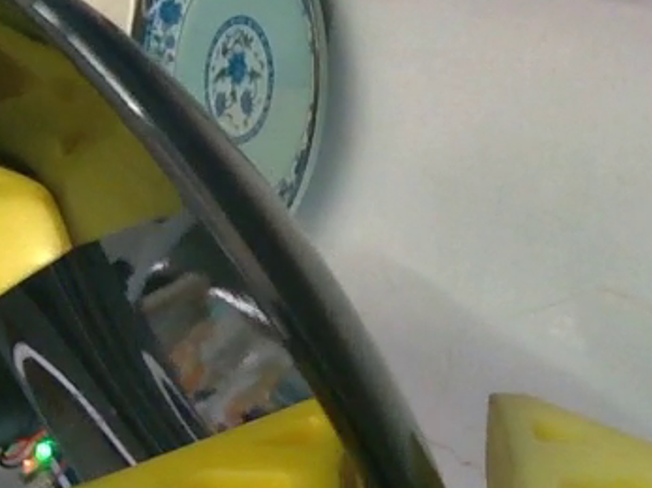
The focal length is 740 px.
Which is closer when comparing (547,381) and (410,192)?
(547,381)

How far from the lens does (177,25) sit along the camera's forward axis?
1.115 ft

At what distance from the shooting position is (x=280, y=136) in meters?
0.286

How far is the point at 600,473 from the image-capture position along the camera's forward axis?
7.1 centimetres

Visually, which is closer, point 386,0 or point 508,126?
point 508,126

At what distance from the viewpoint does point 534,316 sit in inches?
8.15

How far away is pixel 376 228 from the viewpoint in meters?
0.256

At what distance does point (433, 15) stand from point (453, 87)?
0.081 feet

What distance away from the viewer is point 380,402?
0.065m

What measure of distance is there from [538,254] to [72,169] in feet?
0.409

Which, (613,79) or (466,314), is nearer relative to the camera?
(613,79)

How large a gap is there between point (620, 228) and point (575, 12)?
0.059 meters

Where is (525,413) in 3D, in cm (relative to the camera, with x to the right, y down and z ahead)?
(2.2, 1.9, 8.3)

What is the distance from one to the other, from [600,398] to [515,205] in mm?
57

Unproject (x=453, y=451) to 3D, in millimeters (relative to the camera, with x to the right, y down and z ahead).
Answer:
(41, 65, 237)

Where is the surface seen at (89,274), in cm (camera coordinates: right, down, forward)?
(-4.7, 0.6, 15.6)

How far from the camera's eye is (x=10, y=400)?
44.6 centimetres

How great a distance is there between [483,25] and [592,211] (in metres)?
0.065

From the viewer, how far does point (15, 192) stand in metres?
0.148

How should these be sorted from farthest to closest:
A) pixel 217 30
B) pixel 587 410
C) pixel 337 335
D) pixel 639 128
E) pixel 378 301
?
pixel 217 30 → pixel 378 301 → pixel 587 410 → pixel 639 128 → pixel 337 335

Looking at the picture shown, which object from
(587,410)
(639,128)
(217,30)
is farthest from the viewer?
(217,30)

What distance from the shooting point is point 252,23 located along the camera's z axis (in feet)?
0.975
